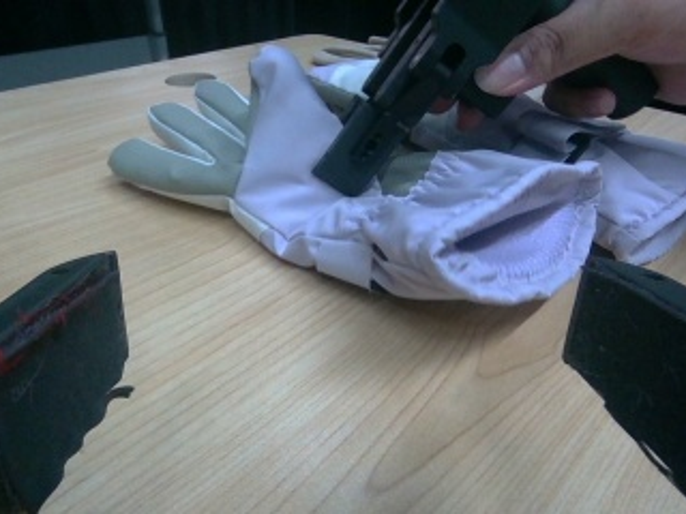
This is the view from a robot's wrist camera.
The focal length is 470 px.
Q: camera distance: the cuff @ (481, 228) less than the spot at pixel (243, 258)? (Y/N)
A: Y
